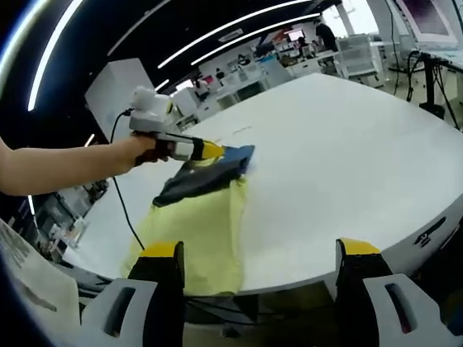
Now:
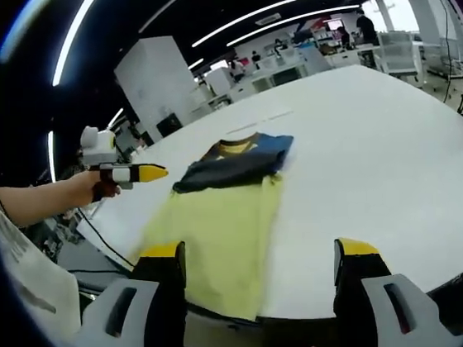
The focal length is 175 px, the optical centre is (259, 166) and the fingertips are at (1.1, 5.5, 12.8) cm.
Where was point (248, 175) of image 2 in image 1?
[217, 182]
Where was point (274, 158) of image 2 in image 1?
[238, 164]
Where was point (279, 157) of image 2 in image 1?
[241, 163]
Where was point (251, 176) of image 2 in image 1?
[220, 182]
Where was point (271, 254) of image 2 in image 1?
[243, 246]
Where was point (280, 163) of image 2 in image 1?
[243, 168]
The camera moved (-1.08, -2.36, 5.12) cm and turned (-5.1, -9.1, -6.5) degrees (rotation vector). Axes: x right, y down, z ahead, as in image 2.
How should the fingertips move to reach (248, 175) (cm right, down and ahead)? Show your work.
Match in image 1: (217, 182)
Lens distortion: small
Corrected for the turn = (217, 182) rotated by (5.1, 9.1, 6.5) degrees = (245, 163)
Disparity in y = 163 - 175 = -12 px
Pixels from centre = 163 - 166 = -3 px
Depth = (focal length × move down - pixels from centre × move ahead) / disparity = (175 × (-2.36) - (-3) × 5.12) / (-12) = (-413 - (-15.36)) / (-12) = -397.64 / (-12) = 33.1 cm
Right of the camera = (x - centre x) × depth / focal length = (248 - 259) × 33.1 / 175 = -2.1 cm
Down from the camera = (y - centre y) × depth / focal length = (175 - 166) × 33.1 / 175 = 1.7 cm
From the fingertips = (right, down, depth) - fingertips = (-2.1, 1.7, 33.1) - (1.1, 5.5, 12.8) = (-3.2, -3.8, 20.3) cm
Would closing now pinch that exact spot? no
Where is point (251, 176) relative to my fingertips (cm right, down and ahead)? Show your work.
Match in image 1: (220, 182)
Lens distortion: too large to triangulate
Depth ≈ 33.7 cm
Right of the camera = (x - centre x) × depth / focal length = (251 - 259) × 33.7 / 175 = -1.5 cm
Down from the camera = (y - centre y) × depth / focal length = (176 - 166) × 33.7 / 175 = 1.9 cm
From the fingertips = (right, down, depth) - fingertips = (-1.5, 1.9, 33.7) - (1.1, 5.5, 12.8) = (-2.6, -3.6, 20.9) cm
Would closing now pinch that exact spot? no
